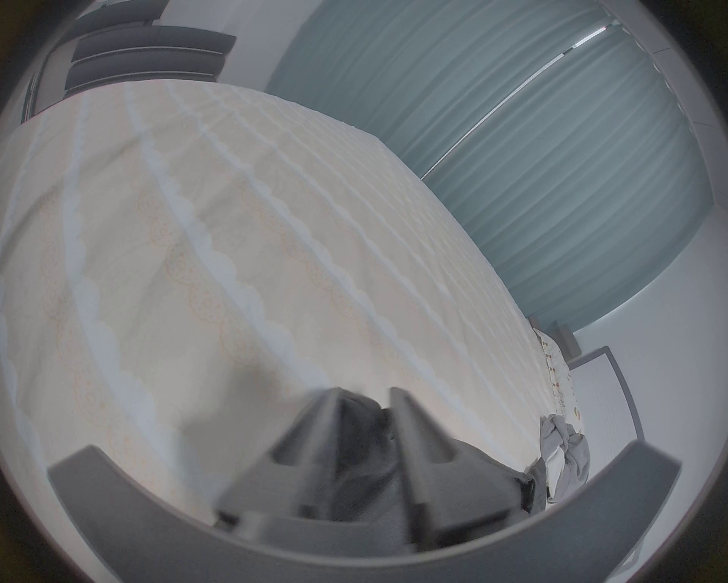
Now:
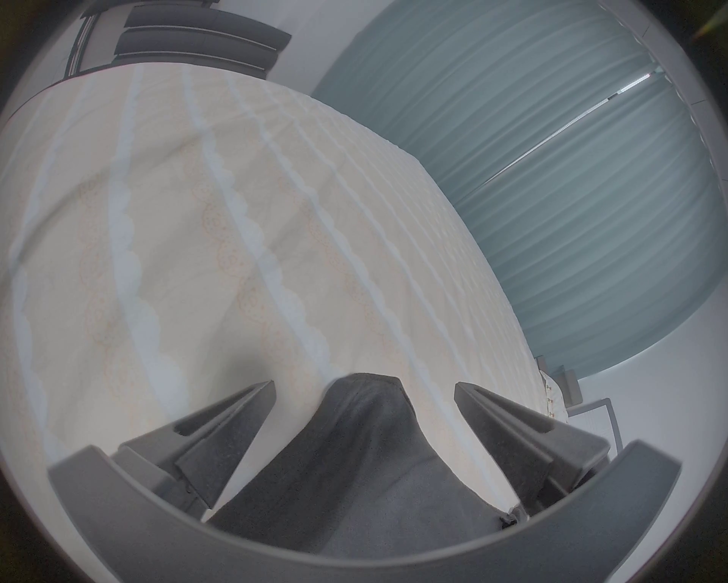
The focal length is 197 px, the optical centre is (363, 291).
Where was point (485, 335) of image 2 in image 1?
[464, 293]
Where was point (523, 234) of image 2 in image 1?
[495, 196]
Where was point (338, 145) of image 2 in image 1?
[281, 128]
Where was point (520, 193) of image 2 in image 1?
[486, 156]
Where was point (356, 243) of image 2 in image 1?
[297, 208]
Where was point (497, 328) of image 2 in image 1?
[478, 287]
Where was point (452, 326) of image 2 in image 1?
[421, 283]
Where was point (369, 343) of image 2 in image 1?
[313, 298]
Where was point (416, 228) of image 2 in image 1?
[372, 194]
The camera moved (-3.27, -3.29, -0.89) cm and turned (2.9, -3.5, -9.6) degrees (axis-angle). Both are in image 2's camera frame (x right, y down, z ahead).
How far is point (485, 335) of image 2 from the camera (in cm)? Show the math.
Same point in image 1: (464, 293)
Lens distortion: too large to triangulate
Depth: about 34.9 cm
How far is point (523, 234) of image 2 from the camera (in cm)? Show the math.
Same point in image 1: (495, 196)
Lens distortion: too large to triangulate
Depth: about 100.5 cm
